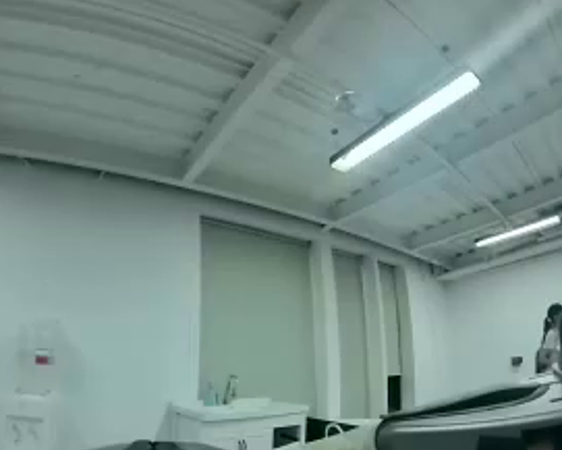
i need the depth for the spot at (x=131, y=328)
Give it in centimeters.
About 205.5 centimeters.
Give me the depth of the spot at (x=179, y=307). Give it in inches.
Approximately 94.2 inches.
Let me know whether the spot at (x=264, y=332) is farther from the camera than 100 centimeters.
yes
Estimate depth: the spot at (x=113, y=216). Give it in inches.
The spot at (x=113, y=216) sits about 90.7 inches away.
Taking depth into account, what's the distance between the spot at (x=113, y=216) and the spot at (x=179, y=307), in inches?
Somewhere around 37.3 inches.
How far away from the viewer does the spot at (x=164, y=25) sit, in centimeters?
The camera is 158.8 centimeters from the spot at (x=164, y=25).
